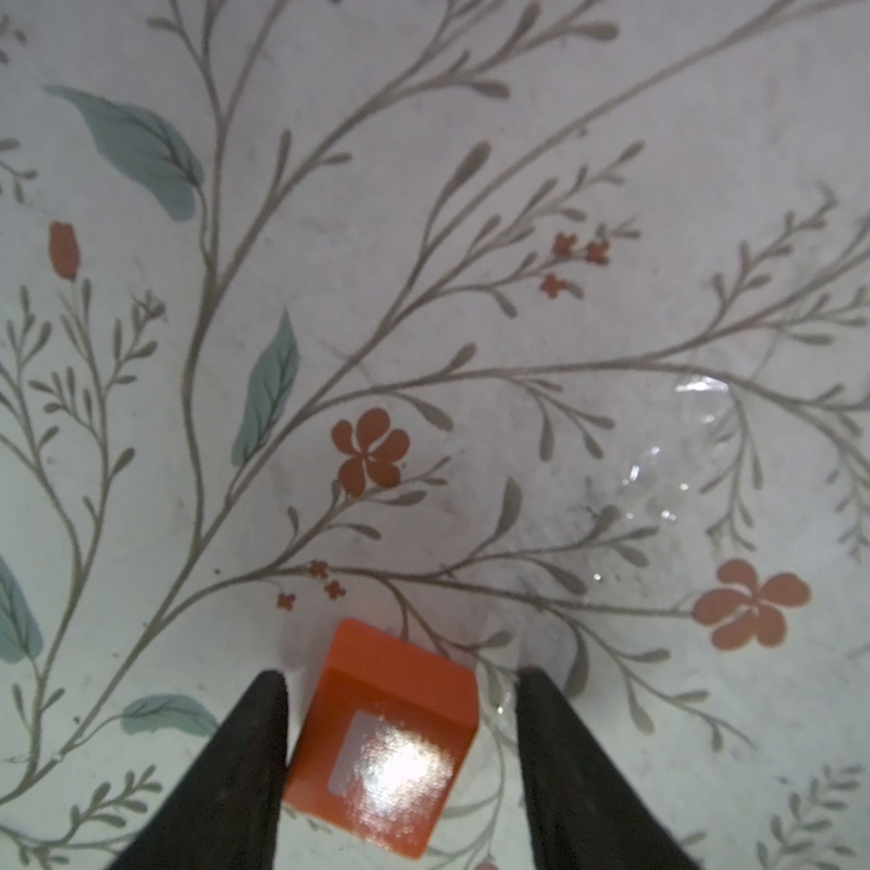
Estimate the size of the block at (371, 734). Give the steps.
Actual size ≈ 2.9 cm
Edges: (310, 708), (458, 771)
Size in pixels = √((458 - 310)² + (771 - 708)²) = 161 px
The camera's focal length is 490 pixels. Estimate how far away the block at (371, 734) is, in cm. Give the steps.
Depth = focal length × actual size / size in pixels = 490 × 2.9 / 161 = 8.8 cm
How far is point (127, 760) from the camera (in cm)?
11.3
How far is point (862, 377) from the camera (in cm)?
8.2
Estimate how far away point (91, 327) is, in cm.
9.6
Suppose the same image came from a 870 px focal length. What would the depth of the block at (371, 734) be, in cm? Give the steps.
Depth = focal length × actual size / size in pixels = 870 × 2.9 / 161 = 15.7 cm
